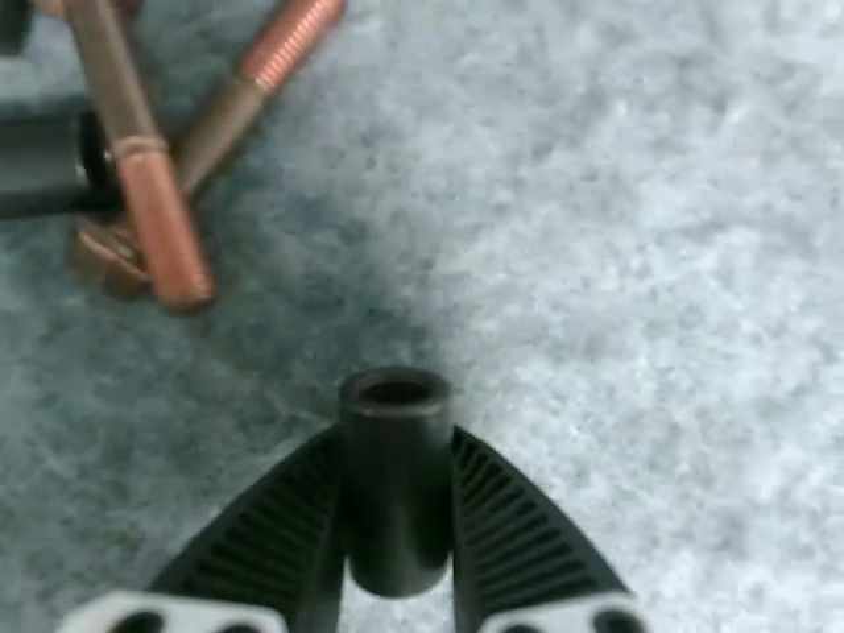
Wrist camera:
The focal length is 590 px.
Operator: I'd like the real length of the black sleeve seen at (393,508), please.
A. 4 centimeters B. 9 centimeters C. 18 centimeters D. 2 centimeters
Robot: A.
Operator: I'm curious how wide the black sleeve seen at (393,508) is. Round it.
Robot: 2 centimeters.
